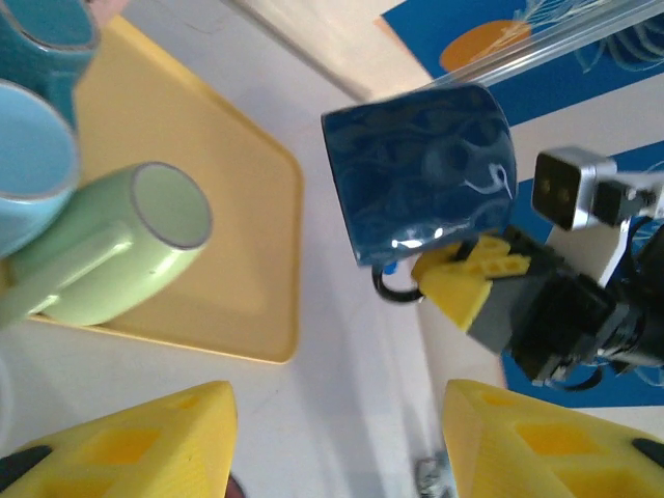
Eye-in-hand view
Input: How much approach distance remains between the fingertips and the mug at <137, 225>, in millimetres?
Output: 126
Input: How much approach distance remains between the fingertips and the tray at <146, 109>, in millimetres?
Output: 316
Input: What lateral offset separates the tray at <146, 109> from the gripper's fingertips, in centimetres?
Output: 17.3 to the left
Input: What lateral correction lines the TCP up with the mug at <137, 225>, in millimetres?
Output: 104 to the left
